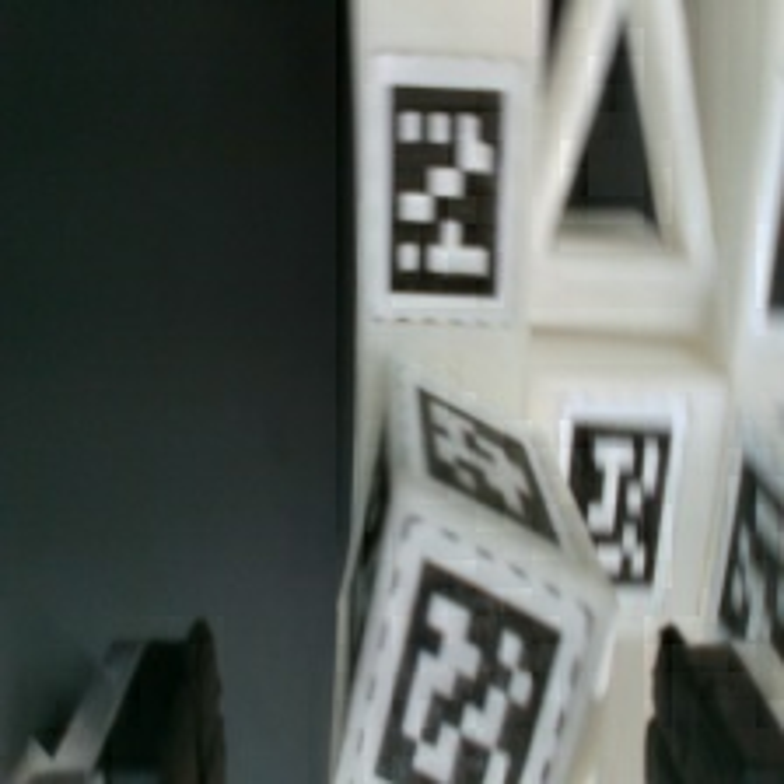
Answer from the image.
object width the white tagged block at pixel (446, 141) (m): 0.028
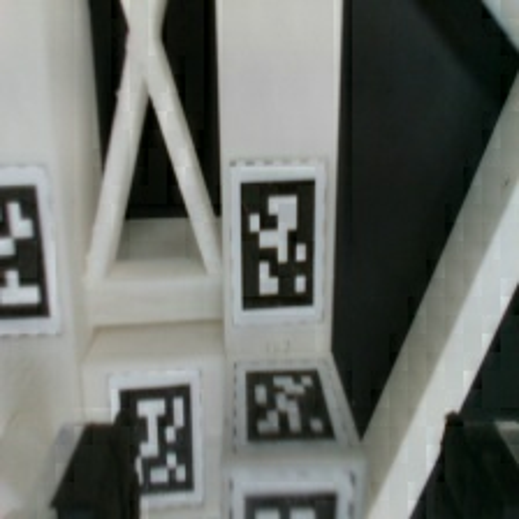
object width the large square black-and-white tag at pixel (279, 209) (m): 0.024
